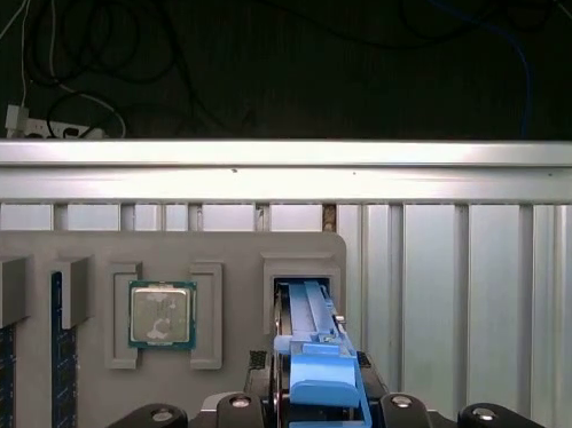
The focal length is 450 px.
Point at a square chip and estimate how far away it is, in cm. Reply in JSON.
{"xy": [162, 304], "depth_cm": 24.7}
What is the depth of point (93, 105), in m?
1.099
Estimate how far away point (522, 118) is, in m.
1.124
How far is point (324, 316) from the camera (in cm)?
17.0
